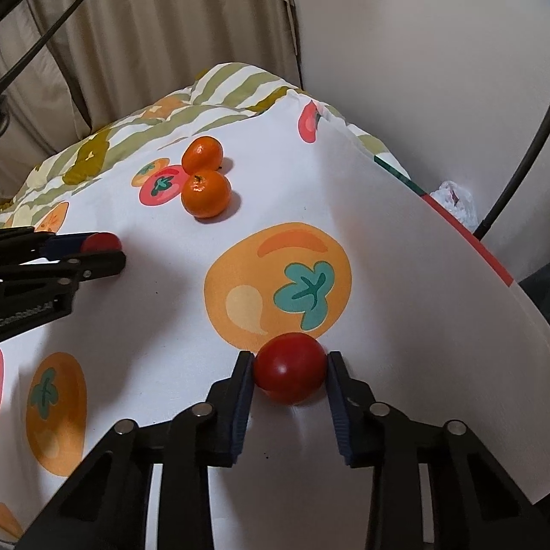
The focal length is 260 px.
Query: Fingers open to 7 centimeters. Is the small red tomato near column 290, row 367 narrow enough for them?
Options: No | Yes
Result: Yes
Query: Moving the large glossy orange near column 206, row 190 horizontally to reach the small red tomato near column 290, row 367: right or left?
Options: right | left
Result: right
Query: With the camera as the reference point, is the large glossy orange near column 206, row 190 closer or farther than the small red tomato near column 290, row 367?
Options: farther | closer
Result: farther
Query: Against the small red tomato near column 290, row 367, is the large glossy orange near column 206, row 190 down or up in the picture?
Options: up | down
Result: up
